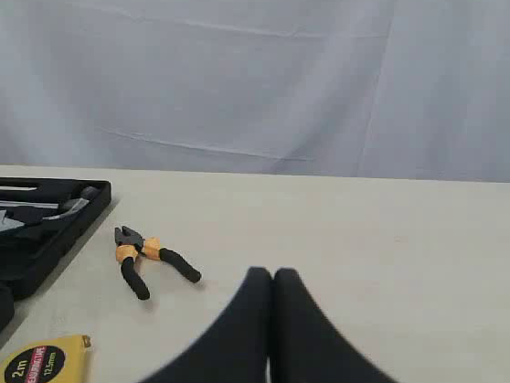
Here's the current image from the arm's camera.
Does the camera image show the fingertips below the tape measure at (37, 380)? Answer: No.
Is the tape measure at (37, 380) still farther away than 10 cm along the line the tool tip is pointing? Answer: Yes.
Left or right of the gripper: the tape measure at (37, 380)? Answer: Left.
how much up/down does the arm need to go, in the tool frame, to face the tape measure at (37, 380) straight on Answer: 16.9 cm down.
